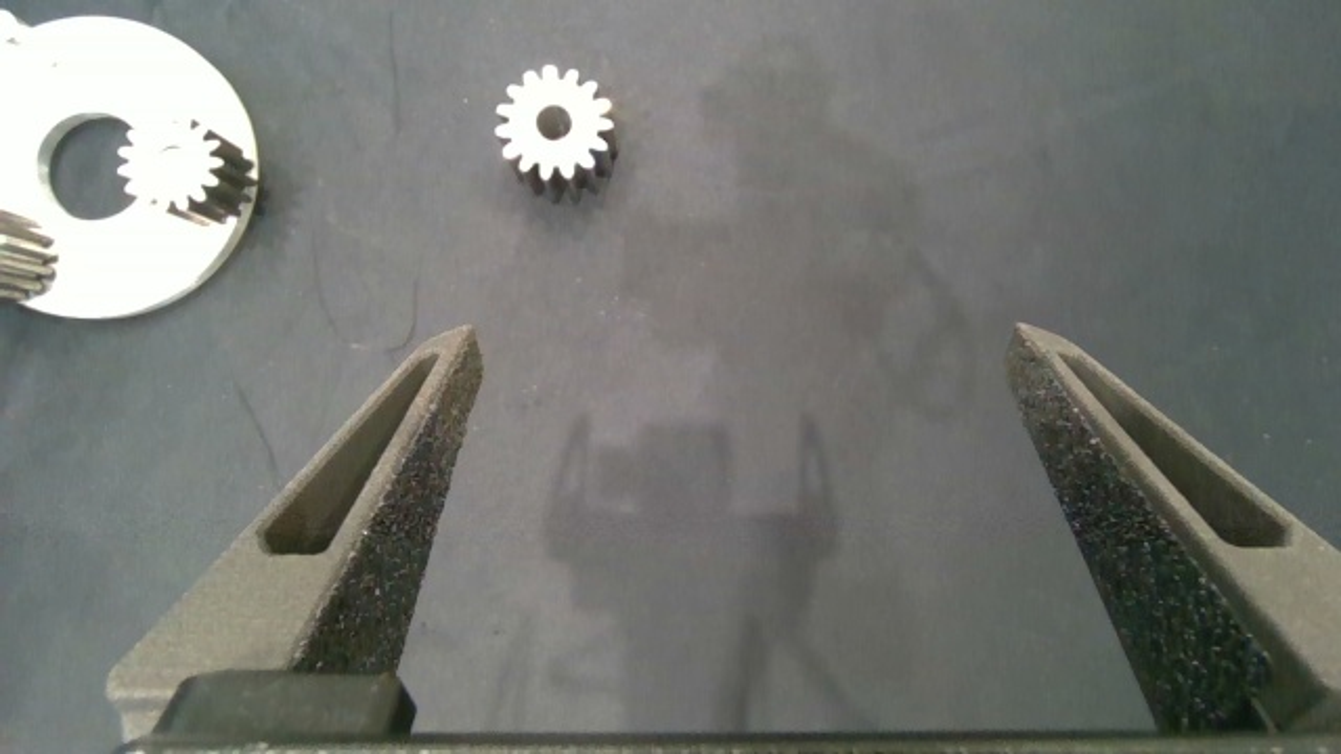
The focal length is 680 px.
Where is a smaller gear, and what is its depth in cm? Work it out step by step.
Location: (556, 132)
Edges: (522, 80), (595, 185)
Size in pixels = √((595 − 522)² + (185 − 80)²) = 128 px
Real size ≈ 5.3 cm
Depth = focal length × real size ÷ size in pixels = 680 × 5.3 ÷ 128 = 28.2 cm
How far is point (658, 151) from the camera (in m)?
0.319
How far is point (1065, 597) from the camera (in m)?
0.313
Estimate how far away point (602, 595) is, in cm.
30.8
